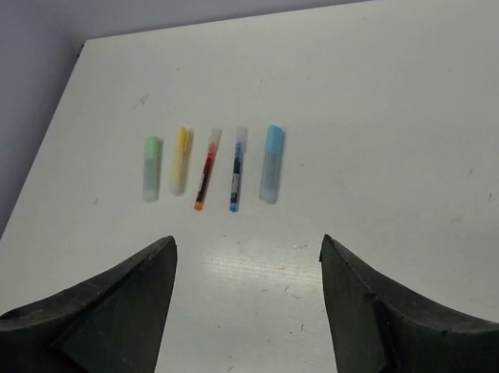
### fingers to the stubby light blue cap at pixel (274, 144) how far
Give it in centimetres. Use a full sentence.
Distance from the claw tips to the stubby light blue cap at pixel (274, 144) is estimated at 43 centimetres.

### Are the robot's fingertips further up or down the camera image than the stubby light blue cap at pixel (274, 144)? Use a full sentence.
The robot's fingertips are further down in the camera image.

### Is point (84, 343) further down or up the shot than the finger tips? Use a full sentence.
In the shot, point (84, 343) appears further down.

